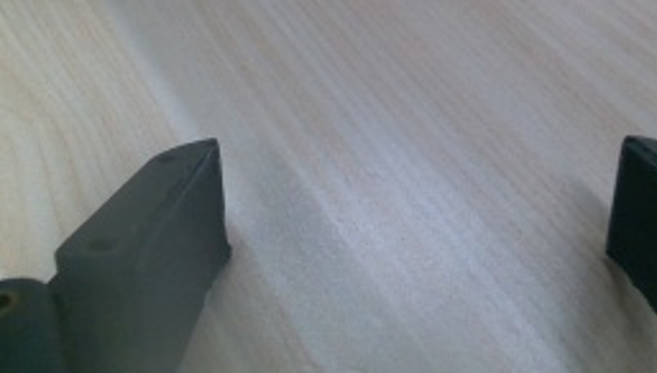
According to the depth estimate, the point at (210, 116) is 12.4cm from the camera.
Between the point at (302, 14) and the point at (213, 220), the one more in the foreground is the point at (213, 220).
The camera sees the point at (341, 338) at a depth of 10.2cm.
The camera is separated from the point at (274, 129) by 12.1cm.
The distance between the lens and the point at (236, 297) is 10.7cm.
